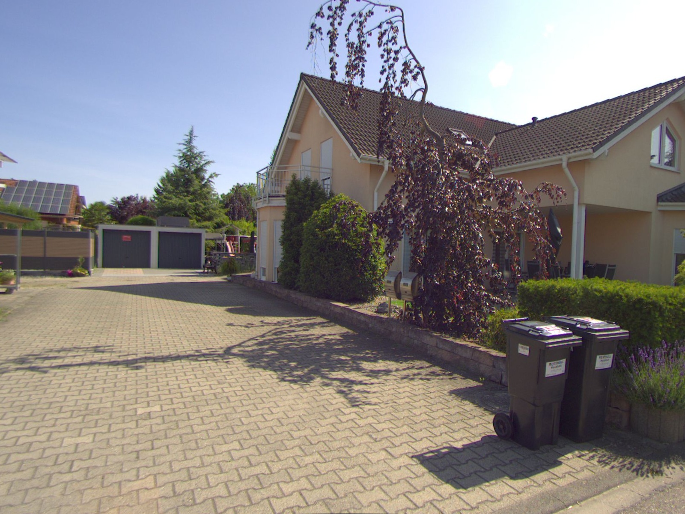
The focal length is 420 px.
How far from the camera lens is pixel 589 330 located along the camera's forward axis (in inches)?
129

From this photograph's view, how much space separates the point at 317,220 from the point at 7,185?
51332mm

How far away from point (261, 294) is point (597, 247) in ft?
36.1

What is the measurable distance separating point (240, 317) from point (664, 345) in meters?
6.70

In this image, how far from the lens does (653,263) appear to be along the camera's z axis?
41.9 ft

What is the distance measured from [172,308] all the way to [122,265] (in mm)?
18156

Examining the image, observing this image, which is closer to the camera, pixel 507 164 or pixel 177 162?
pixel 507 164

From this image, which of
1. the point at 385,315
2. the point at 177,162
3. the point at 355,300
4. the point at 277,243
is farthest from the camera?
the point at 177,162

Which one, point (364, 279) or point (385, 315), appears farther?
point (364, 279)

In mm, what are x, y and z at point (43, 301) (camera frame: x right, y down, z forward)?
(-6428, 923, 9193)

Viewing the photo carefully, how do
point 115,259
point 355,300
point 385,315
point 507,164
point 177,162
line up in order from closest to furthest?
point 385,315 < point 355,300 < point 507,164 < point 115,259 < point 177,162

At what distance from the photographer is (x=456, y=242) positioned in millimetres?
7130

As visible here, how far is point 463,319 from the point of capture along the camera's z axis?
6512mm

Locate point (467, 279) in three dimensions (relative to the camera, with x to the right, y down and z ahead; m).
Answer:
(1.91, 0.33, 6.41)

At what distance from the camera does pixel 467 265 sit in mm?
6498

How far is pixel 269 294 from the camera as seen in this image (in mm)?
12271

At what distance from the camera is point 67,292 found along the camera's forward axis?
1072 cm

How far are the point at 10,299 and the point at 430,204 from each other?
9.22 meters

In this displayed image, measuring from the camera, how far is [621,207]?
13.2m

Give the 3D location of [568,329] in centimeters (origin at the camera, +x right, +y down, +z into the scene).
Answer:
(182, 56, 334)

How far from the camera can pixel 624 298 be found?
3917 millimetres

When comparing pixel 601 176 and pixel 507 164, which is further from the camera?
pixel 507 164

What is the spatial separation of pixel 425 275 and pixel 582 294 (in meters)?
2.32
